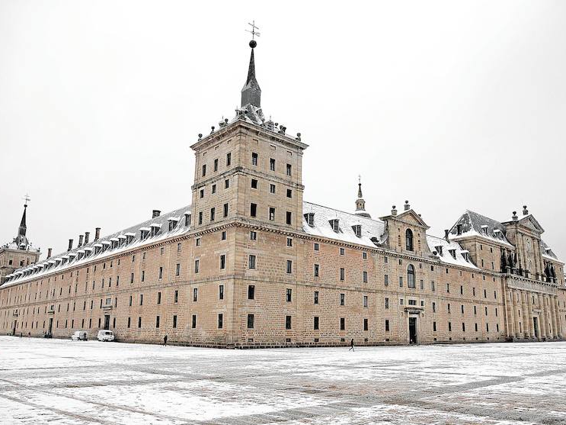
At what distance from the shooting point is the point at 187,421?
9.81 metres

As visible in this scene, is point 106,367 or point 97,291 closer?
point 106,367

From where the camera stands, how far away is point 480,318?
7719cm

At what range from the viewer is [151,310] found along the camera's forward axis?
58778mm

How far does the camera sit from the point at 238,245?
47098 millimetres

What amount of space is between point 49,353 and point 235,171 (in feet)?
78.9

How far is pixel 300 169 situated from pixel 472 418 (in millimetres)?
46338

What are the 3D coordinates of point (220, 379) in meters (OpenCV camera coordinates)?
(-2.20, 5.88, 17.25)

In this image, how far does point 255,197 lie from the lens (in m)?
50.0

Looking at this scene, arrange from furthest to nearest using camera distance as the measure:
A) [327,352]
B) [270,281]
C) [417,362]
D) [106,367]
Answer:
1. [270,281]
2. [327,352]
3. [417,362]
4. [106,367]

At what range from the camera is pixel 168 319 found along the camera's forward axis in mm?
54947

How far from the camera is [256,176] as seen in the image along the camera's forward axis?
166 feet

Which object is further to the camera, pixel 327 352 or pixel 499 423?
pixel 327 352

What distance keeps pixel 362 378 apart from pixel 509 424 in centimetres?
859

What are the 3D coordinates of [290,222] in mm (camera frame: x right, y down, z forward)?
(844, 1084, 52880)

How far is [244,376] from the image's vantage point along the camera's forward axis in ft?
60.3

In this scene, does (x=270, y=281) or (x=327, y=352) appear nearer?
(x=327, y=352)

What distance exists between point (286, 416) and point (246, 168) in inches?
1603

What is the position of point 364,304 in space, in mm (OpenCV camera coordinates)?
(9911, 11110, 58765)

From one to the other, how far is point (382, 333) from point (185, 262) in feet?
83.9

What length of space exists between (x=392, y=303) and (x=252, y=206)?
2480 cm

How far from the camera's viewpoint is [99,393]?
13.6 meters

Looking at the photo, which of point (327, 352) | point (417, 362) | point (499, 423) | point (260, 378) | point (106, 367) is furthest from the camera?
point (327, 352)
